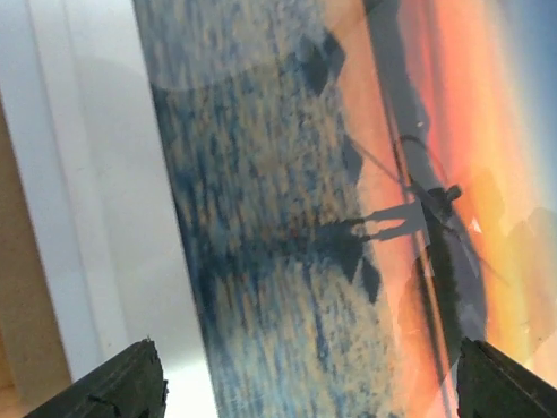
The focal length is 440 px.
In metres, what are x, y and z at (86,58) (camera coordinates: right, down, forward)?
(-0.051, -0.040, 0.119)

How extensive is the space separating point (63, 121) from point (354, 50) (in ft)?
0.311

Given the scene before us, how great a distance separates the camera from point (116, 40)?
122 millimetres

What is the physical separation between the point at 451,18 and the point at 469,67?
2.1cm

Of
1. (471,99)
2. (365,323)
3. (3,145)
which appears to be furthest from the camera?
(471,99)

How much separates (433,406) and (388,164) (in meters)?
0.089

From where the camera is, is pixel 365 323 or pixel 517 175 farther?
pixel 517 175

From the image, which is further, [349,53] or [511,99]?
[511,99]

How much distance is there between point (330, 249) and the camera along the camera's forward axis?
14.4 centimetres

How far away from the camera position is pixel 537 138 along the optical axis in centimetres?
18.6

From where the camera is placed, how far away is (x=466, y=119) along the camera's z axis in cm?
17.1

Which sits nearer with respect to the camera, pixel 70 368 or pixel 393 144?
pixel 70 368

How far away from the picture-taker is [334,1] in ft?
0.493

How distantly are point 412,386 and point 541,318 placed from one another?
0.072 metres

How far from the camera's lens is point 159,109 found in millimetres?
126

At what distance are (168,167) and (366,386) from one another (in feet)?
0.313

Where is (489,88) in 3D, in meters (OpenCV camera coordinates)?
(0.087, -0.049, 0.177)

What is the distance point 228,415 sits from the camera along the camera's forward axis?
12.8cm

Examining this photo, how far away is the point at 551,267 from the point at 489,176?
0.173 ft

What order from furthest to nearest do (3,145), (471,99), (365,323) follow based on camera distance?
(471,99) > (365,323) > (3,145)

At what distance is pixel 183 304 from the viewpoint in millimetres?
126

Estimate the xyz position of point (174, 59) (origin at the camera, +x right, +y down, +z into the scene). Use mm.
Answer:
(-29, -43, 128)

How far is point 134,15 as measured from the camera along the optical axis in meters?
0.125
